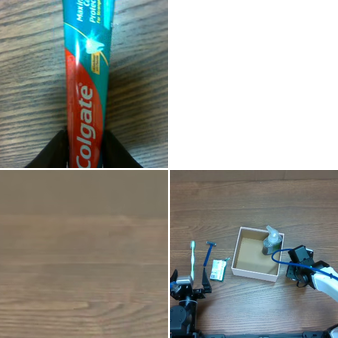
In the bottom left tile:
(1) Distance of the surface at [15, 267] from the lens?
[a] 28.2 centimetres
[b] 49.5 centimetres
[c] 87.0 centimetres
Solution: b
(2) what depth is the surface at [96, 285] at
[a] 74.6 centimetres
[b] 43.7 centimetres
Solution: b
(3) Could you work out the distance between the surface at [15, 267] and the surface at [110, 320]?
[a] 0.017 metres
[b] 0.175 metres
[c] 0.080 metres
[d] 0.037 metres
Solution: b
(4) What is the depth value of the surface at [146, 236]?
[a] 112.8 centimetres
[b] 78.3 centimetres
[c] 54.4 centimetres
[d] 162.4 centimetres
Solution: c
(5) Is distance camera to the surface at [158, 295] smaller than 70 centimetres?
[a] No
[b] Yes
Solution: b
